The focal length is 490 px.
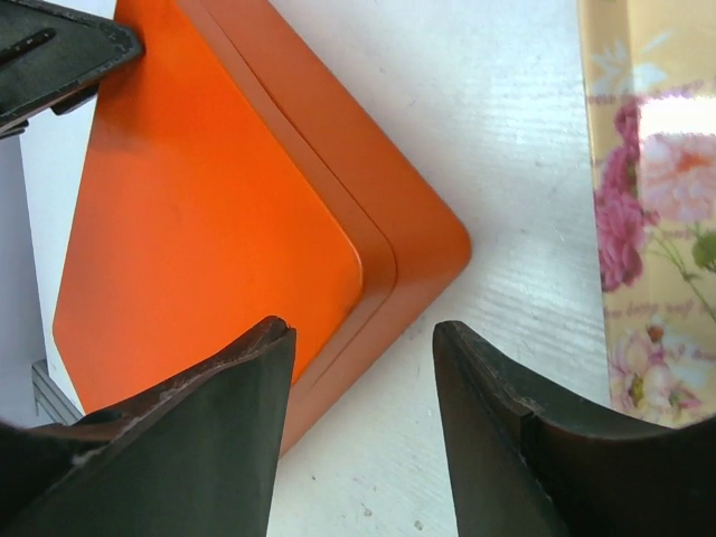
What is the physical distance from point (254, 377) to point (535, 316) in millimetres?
122

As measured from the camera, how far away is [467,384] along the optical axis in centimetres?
10.3

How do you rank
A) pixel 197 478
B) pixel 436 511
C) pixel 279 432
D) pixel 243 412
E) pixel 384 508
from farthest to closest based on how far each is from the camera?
pixel 384 508 > pixel 436 511 > pixel 279 432 > pixel 243 412 > pixel 197 478

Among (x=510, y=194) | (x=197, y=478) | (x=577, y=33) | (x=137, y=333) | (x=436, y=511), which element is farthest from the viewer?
(x=137, y=333)

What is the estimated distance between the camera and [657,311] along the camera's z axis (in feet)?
0.51

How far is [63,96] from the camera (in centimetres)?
22.5

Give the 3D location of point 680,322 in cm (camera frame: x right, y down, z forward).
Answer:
(10.3, 1.7, 15.1)

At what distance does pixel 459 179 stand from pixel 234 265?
10.0 cm

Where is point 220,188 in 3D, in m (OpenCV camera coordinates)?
(-0.057, -0.033, 0.202)

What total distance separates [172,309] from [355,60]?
0.15 meters

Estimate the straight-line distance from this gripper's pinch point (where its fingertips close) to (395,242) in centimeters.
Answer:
3.5

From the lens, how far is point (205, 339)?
0.23 meters

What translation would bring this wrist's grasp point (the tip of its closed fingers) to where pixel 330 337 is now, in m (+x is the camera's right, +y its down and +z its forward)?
(-0.011, 0.006, 0.020)

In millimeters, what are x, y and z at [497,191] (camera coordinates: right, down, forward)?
(55, -30, 189)

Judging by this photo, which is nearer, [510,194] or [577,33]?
[577,33]

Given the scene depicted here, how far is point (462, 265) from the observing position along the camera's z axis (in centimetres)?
19.8

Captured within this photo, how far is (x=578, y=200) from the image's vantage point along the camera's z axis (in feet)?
0.55

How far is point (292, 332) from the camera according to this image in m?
0.15

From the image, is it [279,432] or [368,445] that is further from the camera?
[368,445]

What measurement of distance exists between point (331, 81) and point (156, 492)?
0.21m

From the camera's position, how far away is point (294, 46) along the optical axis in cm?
23.5

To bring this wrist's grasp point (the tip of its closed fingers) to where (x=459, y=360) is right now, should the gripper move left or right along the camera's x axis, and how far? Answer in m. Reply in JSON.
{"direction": "right", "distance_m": 0.022}

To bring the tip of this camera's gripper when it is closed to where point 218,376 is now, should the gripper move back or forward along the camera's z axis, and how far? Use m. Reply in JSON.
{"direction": "back", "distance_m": 0.055}

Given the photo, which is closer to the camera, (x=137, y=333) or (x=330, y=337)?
(x=330, y=337)

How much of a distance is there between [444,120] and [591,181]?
0.07 meters

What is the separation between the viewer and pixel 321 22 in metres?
0.24

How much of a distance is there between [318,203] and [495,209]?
73mm
